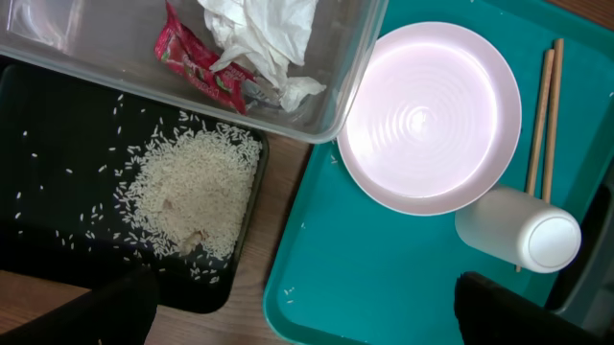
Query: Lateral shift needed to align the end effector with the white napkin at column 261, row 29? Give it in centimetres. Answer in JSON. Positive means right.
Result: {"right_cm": -3.8}
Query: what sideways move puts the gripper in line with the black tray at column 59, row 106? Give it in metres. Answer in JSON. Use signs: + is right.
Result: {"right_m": -0.237}
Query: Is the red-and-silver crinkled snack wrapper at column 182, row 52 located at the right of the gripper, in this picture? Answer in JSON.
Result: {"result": false}
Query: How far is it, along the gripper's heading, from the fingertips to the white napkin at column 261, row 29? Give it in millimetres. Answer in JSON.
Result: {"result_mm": 203}
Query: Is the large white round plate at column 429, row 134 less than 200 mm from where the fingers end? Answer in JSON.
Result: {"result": false}
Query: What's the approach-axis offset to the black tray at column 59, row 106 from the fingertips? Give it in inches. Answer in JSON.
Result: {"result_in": 8.6}
